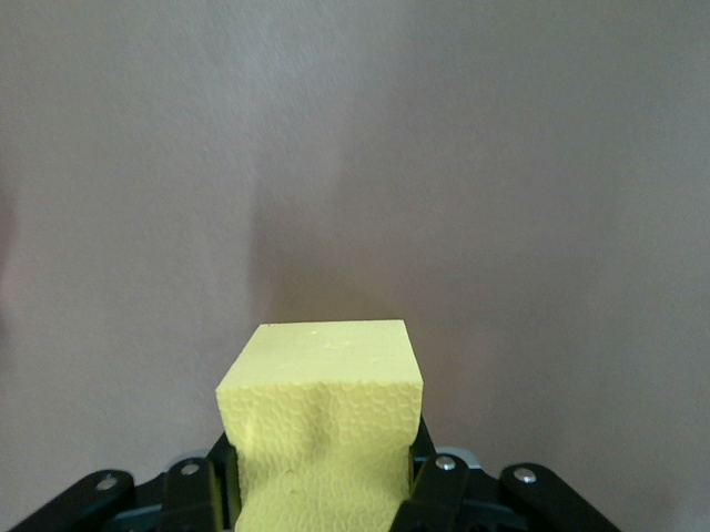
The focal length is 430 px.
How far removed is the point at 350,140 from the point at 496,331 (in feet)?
0.331

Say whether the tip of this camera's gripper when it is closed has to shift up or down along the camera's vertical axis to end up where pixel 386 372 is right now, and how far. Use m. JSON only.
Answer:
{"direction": "up", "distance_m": 0.030}

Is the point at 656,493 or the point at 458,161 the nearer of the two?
the point at 458,161

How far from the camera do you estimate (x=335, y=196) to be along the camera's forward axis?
17.3 cm

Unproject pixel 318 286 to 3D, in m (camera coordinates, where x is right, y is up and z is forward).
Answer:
(-0.016, -0.008, 0.179)

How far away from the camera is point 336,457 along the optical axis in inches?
4.77

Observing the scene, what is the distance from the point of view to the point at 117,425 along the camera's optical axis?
0.188m

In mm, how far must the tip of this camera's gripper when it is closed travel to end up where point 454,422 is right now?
61

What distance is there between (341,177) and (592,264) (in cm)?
11.1

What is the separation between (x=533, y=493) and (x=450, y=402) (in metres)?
0.090

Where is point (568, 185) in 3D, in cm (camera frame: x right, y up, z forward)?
(8.6, 3.3, 17.4)

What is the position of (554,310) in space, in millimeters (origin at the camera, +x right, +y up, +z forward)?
(84, -18, 182)

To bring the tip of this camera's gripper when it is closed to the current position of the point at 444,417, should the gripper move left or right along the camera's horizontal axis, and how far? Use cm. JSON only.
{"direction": "right", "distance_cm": 4.9}

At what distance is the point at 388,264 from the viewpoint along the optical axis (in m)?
0.178

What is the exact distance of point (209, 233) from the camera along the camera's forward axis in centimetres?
17.5

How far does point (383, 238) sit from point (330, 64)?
0.071 meters

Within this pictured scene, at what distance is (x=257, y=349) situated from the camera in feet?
0.482

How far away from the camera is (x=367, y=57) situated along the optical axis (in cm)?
16.5

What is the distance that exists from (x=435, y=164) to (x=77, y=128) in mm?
143

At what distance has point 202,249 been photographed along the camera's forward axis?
0.577 feet

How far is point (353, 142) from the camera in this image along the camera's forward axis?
0.170m

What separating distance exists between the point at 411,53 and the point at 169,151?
0.102 metres

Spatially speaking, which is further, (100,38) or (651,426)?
(651,426)

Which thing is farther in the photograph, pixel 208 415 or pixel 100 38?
pixel 208 415

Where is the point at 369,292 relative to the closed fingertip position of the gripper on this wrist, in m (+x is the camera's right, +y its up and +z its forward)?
(0.016, 0.050, 0.016)
